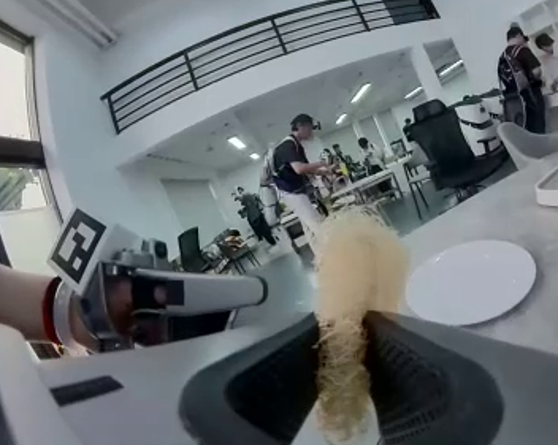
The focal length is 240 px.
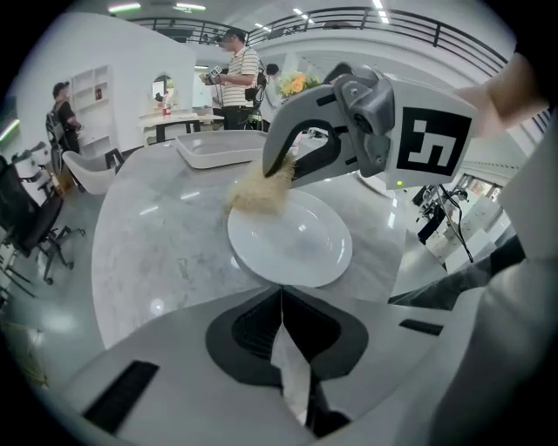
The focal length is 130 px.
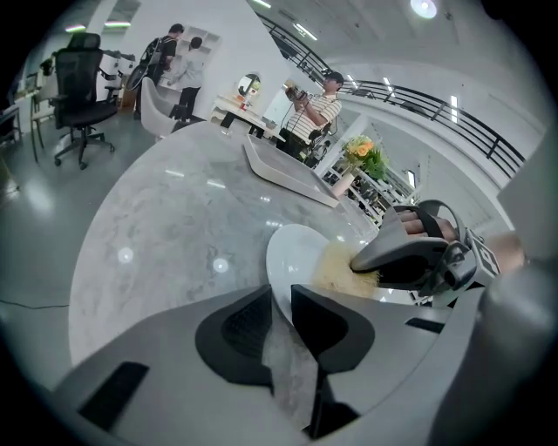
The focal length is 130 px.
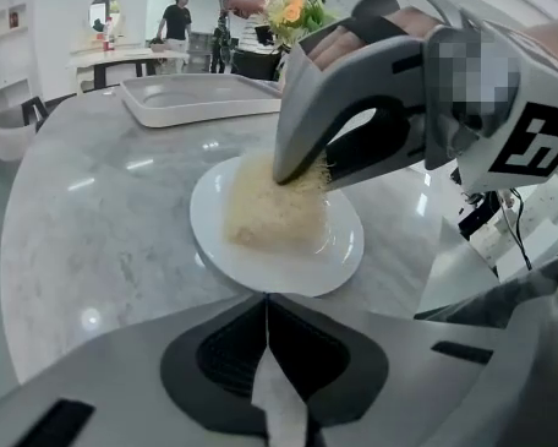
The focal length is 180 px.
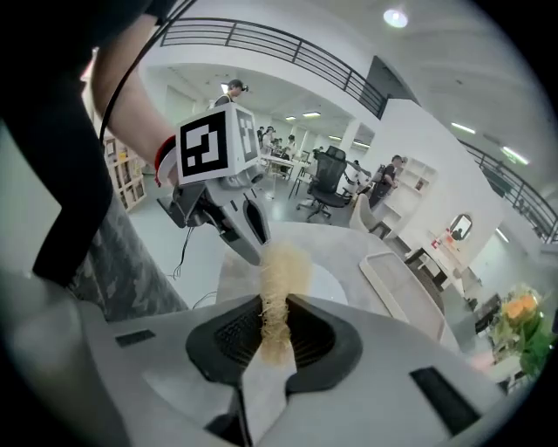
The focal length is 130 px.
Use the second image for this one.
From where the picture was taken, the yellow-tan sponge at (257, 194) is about 0.14 metres away.
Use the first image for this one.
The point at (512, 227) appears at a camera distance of 0.23 metres.
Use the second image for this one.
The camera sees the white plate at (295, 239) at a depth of 0.15 metres.
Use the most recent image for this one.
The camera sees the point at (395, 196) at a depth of 2.36 metres.
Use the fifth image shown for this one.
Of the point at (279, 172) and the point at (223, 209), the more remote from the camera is the point at (279, 172).
